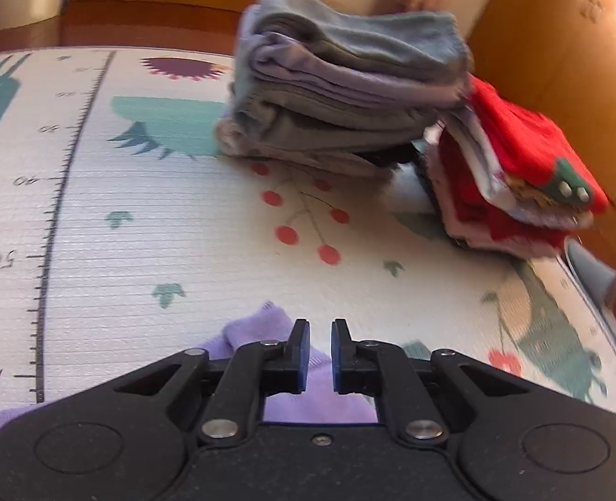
(1) Which is closer to the camera if you compare the numbered ruler scale at (50, 226) and point (235, 382)? Reply in plain English.
Solution: When the numbered ruler scale at (50, 226) and point (235, 382) are compared by distance to the camera, the closer is point (235, 382).
(2) Find the distance between point (84, 70) and the camera. (Unit: centimeters) Reply in plain English.
Solution: From the viewpoint of this photo, point (84, 70) is 41.9 cm away.
(3) Identify the one closer to the camera: point (142, 238) or point (472, 26). Reply in plain English.
Solution: Of point (142, 238) and point (472, 26), the shallower in depth is point (142, 238).
